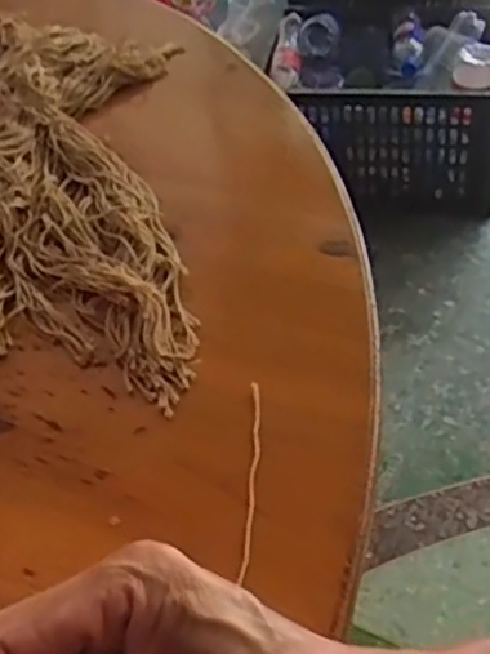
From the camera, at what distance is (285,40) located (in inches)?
64.28

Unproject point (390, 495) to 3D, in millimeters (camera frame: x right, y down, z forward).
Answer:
(231, 269, 1257)

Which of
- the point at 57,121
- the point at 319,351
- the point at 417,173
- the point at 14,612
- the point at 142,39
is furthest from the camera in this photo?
the point at 417,173

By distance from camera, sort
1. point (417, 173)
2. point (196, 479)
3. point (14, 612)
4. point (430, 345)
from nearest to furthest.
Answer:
point (14, 612), point (196, 479), point (430, 345), point (417, 173)

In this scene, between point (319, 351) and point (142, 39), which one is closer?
point (319, 351)

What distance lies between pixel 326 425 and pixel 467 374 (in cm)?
102.6

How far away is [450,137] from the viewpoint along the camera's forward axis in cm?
154.1

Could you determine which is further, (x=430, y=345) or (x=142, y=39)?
(x=430, y=345)

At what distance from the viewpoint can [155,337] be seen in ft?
1.609

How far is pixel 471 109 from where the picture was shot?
1.505m

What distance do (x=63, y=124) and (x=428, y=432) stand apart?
2.898 ft

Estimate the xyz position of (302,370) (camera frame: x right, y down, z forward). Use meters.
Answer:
(0.034, 0.026, 0.473)

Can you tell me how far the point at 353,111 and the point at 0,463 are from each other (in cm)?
126.2

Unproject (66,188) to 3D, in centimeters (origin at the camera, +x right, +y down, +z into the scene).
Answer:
(-13.2, -10.2, 61.6)

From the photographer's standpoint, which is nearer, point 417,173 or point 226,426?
point 226,426

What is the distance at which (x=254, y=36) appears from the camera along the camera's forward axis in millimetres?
1710

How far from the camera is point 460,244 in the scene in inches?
64.50

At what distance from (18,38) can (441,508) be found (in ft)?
2.917

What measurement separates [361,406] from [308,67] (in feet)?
4.325

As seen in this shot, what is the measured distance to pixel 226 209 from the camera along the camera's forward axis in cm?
59.4

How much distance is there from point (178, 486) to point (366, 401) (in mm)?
115

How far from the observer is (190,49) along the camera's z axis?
750 millimetres

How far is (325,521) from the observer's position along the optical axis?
0.400 metres
